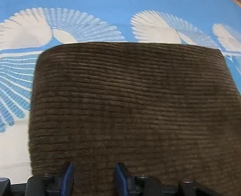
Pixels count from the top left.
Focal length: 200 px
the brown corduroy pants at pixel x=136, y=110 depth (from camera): 0.211 m
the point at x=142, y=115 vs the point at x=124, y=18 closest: the point at x=142, y=115
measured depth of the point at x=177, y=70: 0.275 m
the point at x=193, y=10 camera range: 0.645 m
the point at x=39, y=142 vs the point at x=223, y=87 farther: the point at x=223, y=87
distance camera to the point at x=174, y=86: 0.261 m
